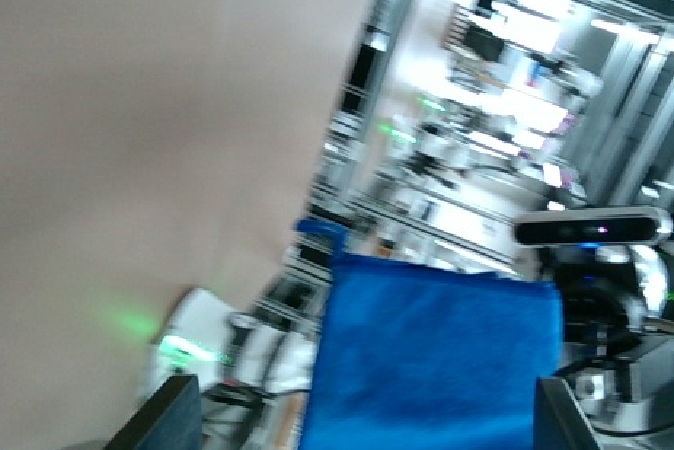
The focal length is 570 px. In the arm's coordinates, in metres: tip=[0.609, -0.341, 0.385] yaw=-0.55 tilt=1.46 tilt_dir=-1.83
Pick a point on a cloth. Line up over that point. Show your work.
Cloth: pixel (433, 357)
Spot straight below the gripper: left of the image
Offset right in the image: about 0.017 m
Offset up in the image: about -0.104 m
Image right, in the arm's axes = (cos(yaw), sin(yaw)) = (cos(-0.55), sin(-0.55)) = (0.853, -0.523)
Image up, in the arm's axes = (-sin(yaw), cos(yaw)) = (0.523, 0.853)
Move = offset right * image right + offset up * image up = 0.017 * (0.853, -0.523) + (-0.104) * (0.523, 0.853) = (-0.040, -0.098) m
Goal = tip + move = (0.609, -0.341) + (-0.040, -0.098) = (0.569, -0.439) m
Length of the move = sqrt((-0.040)^2 + (-0.098)^2) = 0.106 m
Already lined up (within 0.02 m)? 0.106 >= 0.02, so no
